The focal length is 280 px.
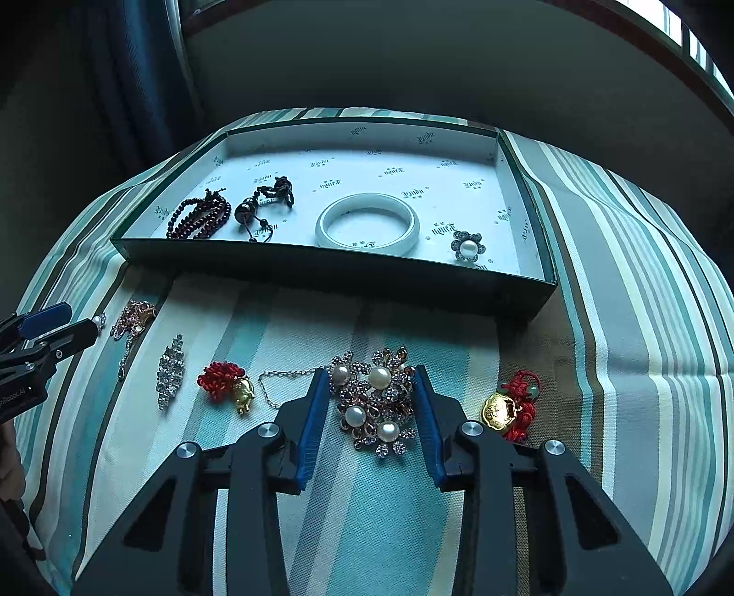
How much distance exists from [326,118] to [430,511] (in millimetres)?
346

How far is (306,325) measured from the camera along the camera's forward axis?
15.0cm

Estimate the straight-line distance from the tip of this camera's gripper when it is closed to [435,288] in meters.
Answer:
0.056

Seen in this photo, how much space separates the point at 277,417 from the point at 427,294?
93 mm

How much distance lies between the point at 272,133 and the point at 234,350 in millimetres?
273

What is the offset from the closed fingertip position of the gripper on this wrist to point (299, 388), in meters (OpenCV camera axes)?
(-0.035, 0.002, 0.000)

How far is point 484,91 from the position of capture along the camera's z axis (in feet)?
1.589

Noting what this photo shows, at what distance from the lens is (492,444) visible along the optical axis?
2.70 inches

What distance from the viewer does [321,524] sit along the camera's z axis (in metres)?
0.092

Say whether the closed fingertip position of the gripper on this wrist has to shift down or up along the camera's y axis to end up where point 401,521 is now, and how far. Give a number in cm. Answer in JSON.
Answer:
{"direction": "down", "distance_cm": 5.3}

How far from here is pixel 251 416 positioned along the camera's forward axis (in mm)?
121

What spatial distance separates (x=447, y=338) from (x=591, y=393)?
0.091 metres

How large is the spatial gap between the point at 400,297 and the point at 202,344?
119 mm

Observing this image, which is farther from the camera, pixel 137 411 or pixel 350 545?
pixel 137 411

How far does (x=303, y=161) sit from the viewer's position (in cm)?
26.3

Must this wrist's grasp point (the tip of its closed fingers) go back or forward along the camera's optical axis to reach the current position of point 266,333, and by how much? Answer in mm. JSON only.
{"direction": "forward", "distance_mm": 19}

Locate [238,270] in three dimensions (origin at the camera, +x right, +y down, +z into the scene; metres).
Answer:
(-0.081, -0.023, 0.160)

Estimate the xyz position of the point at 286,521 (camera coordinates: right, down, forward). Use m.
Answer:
(-0.036, 0.093, 0.092)

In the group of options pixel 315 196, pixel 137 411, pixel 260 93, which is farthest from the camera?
pixel 260 93

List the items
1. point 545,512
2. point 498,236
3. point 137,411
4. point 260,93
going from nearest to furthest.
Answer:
point 545,512 → point 137,411 → point 498,236 → point 260,93

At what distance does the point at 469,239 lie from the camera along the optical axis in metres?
0.161

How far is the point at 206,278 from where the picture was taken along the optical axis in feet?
0.571

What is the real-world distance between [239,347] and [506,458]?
0.452 feet

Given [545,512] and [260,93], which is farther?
[260,93]

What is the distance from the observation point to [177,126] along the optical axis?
1.914ft

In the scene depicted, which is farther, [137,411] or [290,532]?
[137,411]

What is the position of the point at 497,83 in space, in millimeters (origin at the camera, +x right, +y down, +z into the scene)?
(301, -534, 455)
